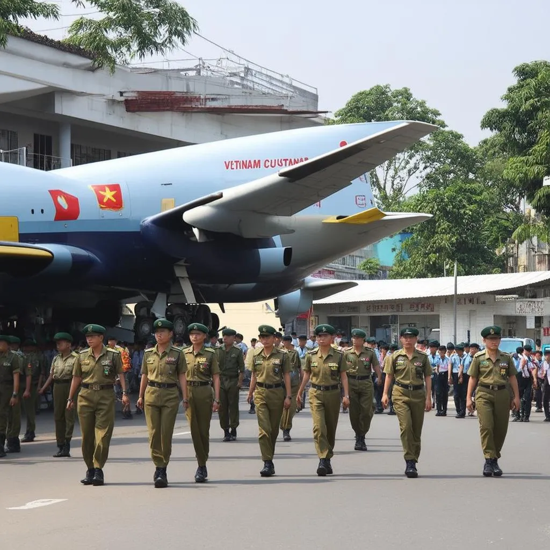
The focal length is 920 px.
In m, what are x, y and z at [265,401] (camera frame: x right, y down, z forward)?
(-0.10, 1.40, 10.24)

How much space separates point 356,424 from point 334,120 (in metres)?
50.7

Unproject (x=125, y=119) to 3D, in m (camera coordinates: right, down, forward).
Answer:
(-5.97, -6.20, 36.81)

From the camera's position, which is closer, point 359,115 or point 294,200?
point 294,200

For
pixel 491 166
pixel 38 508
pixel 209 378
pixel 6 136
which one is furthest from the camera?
pixel 491 166

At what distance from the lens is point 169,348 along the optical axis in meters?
9.73

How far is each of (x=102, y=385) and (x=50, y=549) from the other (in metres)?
3.39

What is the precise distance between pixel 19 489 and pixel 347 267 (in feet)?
145

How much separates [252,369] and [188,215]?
25.3ft

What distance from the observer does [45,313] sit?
72.2 feet

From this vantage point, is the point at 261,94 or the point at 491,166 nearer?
the point at 261,94

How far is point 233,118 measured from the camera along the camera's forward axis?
41219 millimetres

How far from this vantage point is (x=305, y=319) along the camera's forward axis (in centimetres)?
3816

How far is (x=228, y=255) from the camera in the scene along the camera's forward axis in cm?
1889

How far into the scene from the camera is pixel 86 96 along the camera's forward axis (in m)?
35.1

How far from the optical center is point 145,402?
951 cm

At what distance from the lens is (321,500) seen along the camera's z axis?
827cm

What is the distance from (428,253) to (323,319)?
11.2 m

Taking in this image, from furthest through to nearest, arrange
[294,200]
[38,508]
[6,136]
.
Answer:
[6,136], [294,200], [38,508]

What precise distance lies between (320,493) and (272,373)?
2024 millimetres

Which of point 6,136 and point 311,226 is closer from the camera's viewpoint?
point 311,226

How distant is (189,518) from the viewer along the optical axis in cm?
745

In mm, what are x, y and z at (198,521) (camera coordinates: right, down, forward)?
(-602, 1956, 7316)
